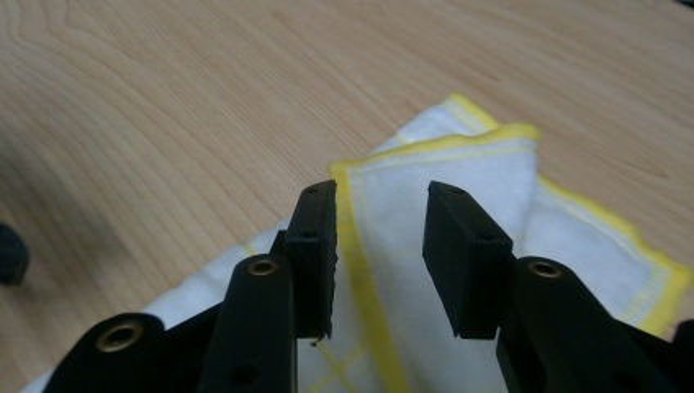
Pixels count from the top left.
So which is further, pixel column 419, row 203 or pixel column 108, row 377?
Pixel column 419, row 203
Please tell me the depth of pixel column 398, row 315 as seen from the camera.
11.7cm
How far back from the lens is pixel column 121, row 274?
13.6cm
Please estimate how far pixel column 419, row 203 lies from the cloth at column 457, row 172.
2.5cm
